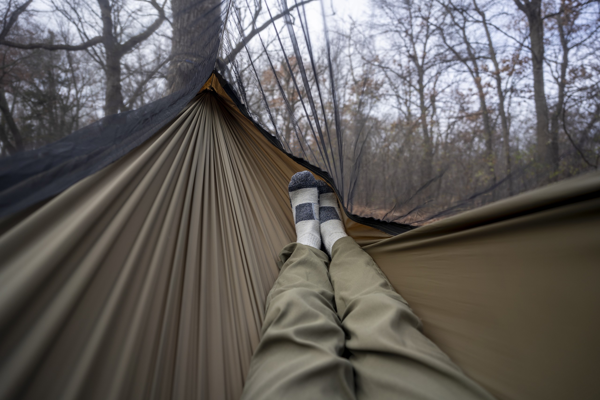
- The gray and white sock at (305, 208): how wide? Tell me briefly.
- Around 0.086 metres across.
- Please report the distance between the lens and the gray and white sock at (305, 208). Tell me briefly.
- 1.010 metres, roughly.
